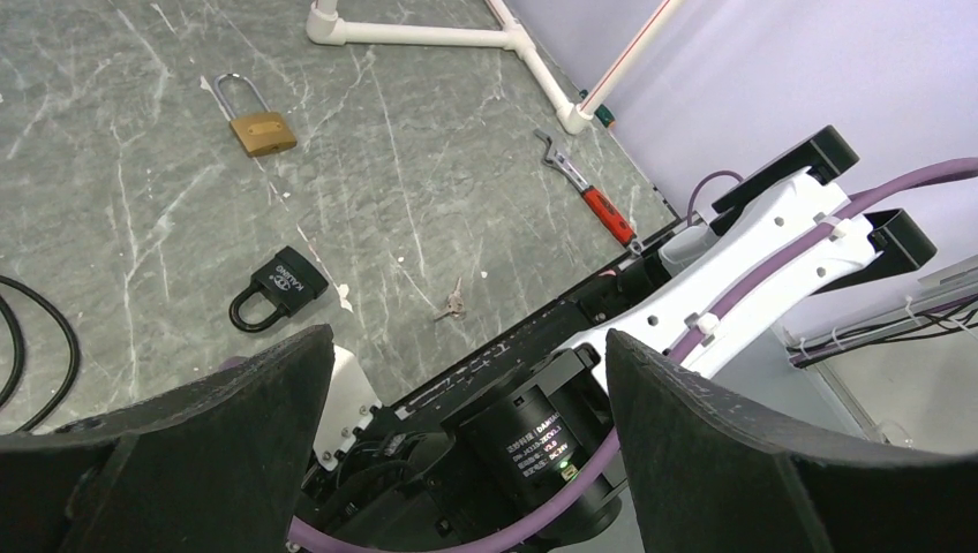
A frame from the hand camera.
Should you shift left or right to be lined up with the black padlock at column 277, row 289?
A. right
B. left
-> B
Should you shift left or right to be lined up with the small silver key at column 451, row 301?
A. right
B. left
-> B
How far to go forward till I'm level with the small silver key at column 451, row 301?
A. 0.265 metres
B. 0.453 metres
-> A
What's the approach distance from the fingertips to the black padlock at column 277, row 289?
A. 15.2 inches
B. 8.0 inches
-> B
